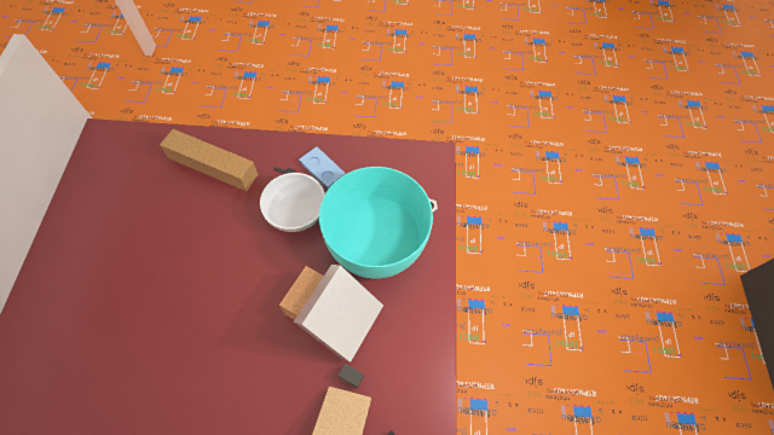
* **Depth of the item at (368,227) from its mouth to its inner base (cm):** 9.8
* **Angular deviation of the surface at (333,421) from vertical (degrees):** 64
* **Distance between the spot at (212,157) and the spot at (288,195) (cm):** 17.7
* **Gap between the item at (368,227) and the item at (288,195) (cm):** 1.0
